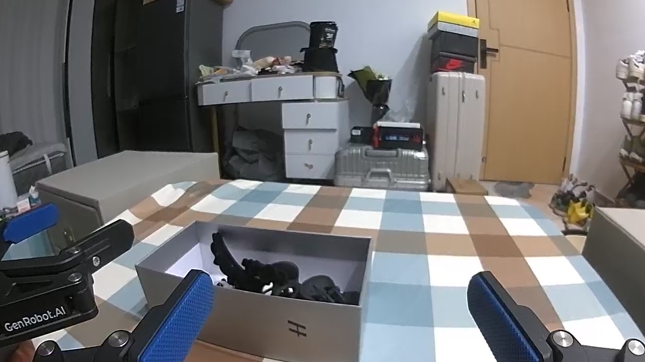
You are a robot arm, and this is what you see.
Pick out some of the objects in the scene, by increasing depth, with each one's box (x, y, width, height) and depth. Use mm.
yellow shoe box: [428, 11, 52, 19]; 1471 mm
silver suitcase: [334, 145, 96, 46]; 1506 mm
silver suitcase: [426, 72, 59, 119]; 1520 mm
white drawer cabinet: [251, 75, 63, 27]; 1690 mm
white drawer cabinet: [282, 100, 66, 30]; 1713 mm
white drawer cabinet: [285, 153, 50, 26]; 1846 mm

